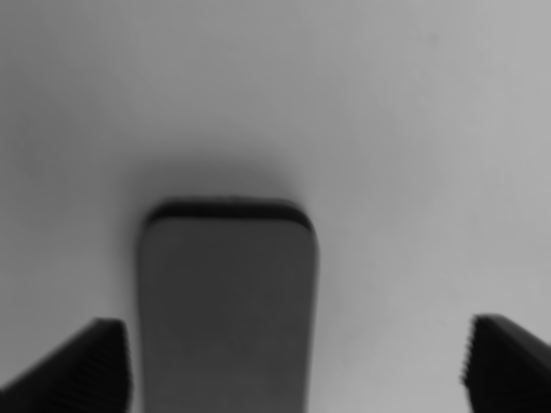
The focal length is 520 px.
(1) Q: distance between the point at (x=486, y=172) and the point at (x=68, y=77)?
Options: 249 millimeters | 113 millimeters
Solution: 113 millimeters
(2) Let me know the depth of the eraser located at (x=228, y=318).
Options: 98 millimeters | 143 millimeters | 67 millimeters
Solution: 143 millimeters
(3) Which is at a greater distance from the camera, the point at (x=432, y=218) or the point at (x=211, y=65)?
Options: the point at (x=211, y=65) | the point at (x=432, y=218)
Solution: the point at (x=432, y=218)
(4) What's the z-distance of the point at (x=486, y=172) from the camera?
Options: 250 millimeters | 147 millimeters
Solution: 147 millimeters
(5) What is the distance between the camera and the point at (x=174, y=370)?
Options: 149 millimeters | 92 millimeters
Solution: 149 millimeters
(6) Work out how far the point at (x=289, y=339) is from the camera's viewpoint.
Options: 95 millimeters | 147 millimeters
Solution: 147 millimeters
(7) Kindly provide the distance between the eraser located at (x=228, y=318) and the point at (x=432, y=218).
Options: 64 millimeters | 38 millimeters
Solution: 64 millimeters
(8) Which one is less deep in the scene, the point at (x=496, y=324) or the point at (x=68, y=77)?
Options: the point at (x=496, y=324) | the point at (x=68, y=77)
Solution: the point at (x=496, y=324)
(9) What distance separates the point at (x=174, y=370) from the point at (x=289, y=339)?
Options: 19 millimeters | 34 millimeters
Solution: 34 millimeters
